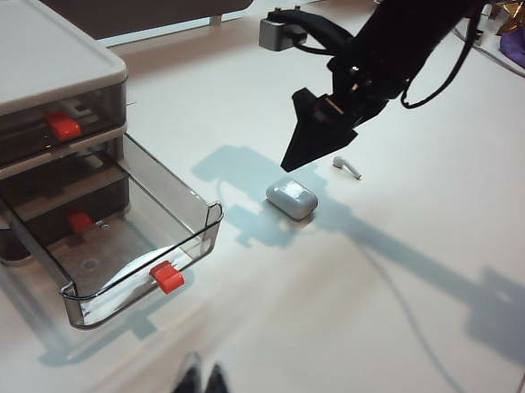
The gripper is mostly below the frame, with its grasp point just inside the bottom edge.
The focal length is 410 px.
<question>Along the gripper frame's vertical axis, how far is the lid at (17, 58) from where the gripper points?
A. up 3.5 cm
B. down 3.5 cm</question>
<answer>A</answer>
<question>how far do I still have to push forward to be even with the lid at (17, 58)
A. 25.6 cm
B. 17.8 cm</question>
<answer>A</answer>
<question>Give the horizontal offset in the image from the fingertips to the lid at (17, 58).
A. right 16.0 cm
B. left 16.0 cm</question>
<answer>B</answer>
